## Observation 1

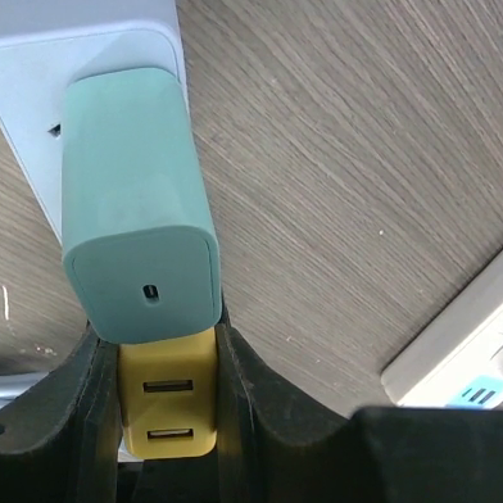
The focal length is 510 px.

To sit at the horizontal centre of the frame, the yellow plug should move right.
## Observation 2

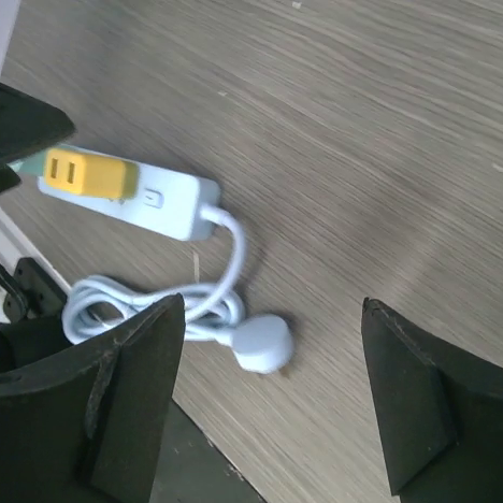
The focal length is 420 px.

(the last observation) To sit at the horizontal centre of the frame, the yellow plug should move right.
